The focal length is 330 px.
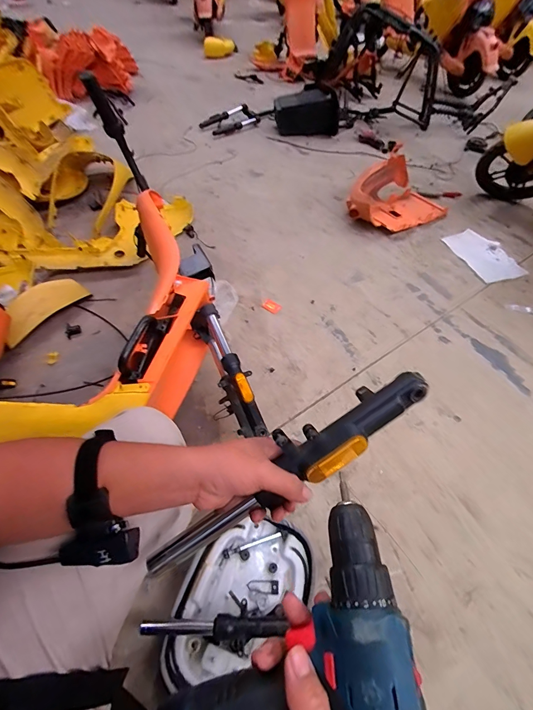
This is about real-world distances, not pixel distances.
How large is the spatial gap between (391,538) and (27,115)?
9.628ft

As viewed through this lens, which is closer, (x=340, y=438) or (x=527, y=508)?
(x=340, y=438)

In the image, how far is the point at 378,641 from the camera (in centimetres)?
21.9

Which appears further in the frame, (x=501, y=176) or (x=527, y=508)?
(x=501, y=176)

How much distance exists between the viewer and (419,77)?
2.13 meters

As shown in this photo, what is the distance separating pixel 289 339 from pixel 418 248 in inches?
29.25

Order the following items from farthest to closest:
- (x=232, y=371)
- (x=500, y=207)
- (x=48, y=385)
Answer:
(x=500, y=207) > (x=48, y=385) > (x=232, y=371)

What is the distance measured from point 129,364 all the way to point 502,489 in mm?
997

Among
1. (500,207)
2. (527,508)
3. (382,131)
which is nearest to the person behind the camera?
(527,508)

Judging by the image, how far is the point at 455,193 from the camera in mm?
1694

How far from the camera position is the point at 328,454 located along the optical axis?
33.8 centimetres

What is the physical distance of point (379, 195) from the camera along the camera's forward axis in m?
1.62

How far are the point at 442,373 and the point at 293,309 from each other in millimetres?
539

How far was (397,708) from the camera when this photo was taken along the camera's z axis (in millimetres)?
202

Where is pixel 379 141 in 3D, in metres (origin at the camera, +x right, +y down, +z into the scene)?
(0.688, -1.297, 2.006)

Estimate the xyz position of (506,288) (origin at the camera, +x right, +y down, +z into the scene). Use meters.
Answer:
(0.929, -0.258, 1.280)

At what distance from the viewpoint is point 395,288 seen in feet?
4.17

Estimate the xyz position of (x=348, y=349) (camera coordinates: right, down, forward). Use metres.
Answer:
(0.275, -0.020, 1.106)

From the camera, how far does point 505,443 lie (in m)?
0.95

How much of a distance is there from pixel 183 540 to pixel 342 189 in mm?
1775

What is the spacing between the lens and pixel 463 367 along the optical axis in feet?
3.54

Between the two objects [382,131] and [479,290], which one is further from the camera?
[382,131]

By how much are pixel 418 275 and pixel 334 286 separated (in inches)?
13.87
